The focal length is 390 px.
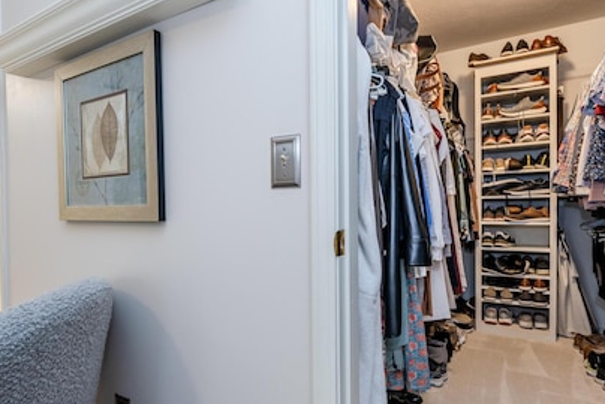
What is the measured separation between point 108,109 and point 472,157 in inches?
118

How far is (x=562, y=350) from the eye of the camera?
2.74m

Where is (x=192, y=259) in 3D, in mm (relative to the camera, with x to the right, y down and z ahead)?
(-301, 157, 1043)

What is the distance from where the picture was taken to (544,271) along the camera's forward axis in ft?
9.83

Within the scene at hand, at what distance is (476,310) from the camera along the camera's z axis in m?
3.16

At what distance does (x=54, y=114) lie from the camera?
1386 mm

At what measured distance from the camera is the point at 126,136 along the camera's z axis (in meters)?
1.15

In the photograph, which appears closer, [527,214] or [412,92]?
[412,92]

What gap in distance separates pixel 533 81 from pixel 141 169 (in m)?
2.97

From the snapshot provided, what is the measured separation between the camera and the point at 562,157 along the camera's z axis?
8.84 ft

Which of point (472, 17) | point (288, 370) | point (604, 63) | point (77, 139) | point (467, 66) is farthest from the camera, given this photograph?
point (467, 66)

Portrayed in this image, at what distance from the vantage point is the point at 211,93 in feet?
3.28

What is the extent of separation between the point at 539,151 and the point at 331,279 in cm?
292

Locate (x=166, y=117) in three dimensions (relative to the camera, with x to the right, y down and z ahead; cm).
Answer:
(-38, -24, 108)

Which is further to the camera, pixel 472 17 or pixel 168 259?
pixel 472 17

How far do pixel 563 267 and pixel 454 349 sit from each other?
111 cm

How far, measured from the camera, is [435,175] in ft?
5.34

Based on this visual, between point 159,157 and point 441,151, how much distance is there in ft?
4.45

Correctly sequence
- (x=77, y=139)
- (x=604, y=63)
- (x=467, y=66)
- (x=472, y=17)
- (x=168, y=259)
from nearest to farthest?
(x=168, y=259) → (x=77, y=139) → (x=604, y=63) → (x=472, y=17) → (x=467, y=66)

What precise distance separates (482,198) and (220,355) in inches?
111

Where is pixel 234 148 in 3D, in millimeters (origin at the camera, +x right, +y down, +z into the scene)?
(-172, -131, 963)

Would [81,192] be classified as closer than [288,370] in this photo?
No

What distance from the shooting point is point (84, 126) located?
4.12 ft
